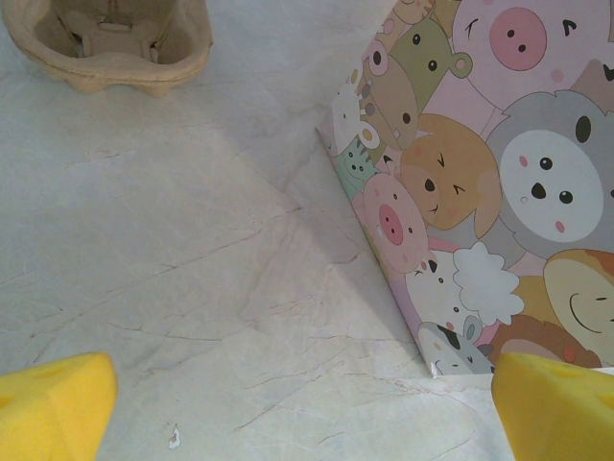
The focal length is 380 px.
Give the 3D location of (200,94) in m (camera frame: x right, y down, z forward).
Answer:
(-0.073, -0.099, 0.271)

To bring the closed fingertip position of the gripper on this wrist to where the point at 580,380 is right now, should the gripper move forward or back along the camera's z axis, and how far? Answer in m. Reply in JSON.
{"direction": "back", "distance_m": 0.018}

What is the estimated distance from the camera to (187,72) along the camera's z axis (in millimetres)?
218

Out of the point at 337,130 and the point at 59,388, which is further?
the point at 337,130

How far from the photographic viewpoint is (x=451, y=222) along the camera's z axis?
0.682 feet

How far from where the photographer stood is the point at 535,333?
0.186m

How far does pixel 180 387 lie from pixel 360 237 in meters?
0.158

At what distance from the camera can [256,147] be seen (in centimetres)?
27.5

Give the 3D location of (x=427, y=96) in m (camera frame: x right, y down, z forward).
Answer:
(0.066, -0.071, 0.196)

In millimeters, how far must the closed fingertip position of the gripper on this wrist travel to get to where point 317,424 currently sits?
156

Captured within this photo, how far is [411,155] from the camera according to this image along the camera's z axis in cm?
21.8

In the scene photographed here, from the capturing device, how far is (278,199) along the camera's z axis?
268 mm

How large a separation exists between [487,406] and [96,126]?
1.096ft

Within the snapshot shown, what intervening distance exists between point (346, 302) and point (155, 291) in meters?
0.125

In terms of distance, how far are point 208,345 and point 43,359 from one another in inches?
3.20

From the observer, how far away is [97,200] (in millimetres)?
220

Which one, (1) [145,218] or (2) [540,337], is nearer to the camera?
(2) [540,337]

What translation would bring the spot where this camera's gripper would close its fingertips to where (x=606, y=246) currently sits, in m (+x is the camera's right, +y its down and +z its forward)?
(0.120, -0.029, 0.054)

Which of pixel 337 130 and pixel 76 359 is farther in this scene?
pixel 337 130

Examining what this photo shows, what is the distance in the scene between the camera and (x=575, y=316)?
0.167 meters

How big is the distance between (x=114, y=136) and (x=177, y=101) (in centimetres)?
5.1

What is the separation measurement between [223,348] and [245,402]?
0.109ft

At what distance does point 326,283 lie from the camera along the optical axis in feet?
0.855

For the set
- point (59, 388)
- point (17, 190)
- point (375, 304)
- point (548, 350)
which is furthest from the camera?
point (375, 304)

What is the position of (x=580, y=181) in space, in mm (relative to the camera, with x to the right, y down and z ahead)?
(110, -20, 147)

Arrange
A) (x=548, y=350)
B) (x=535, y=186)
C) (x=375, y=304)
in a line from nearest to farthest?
1. (x=535, y=186)
2. (x=548, y=350)
3. (x=375, y=304)

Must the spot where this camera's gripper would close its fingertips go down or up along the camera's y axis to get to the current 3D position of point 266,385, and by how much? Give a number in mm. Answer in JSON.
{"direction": "down", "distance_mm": 56}
